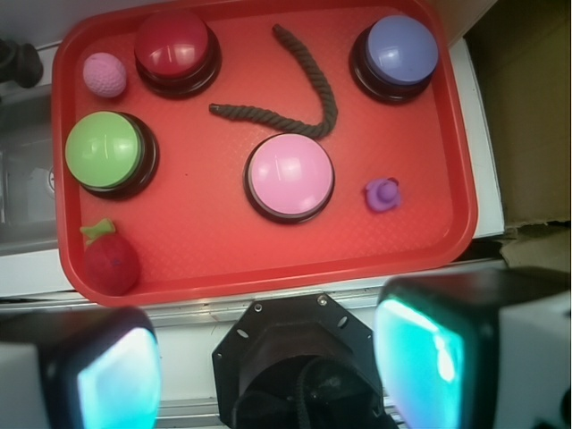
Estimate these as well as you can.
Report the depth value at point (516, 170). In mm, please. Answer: About 283mm from the camera.
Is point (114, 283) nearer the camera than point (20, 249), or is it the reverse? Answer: It looks like point (114, 283) is nearer.
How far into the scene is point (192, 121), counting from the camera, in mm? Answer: It's roughly 292mm from the lens.
